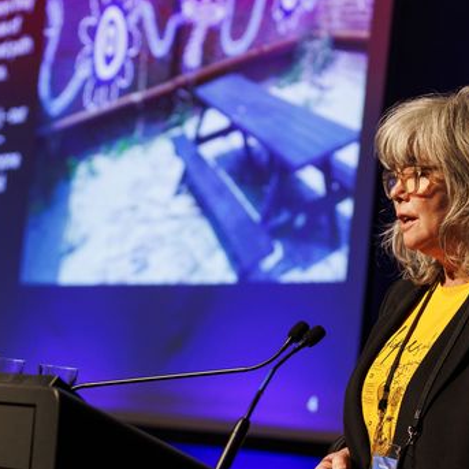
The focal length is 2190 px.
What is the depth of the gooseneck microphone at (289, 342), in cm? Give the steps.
Edges: (79, 390), (314, 327)
Real span across the view ≈ 33.4 cm
Span in pixels = √((314 − 79)² + (390 − 327)²) = 243 px
Depth = focal length × real span / span in pixels = 2190 × 33.4 / 243 = 301.0 cm
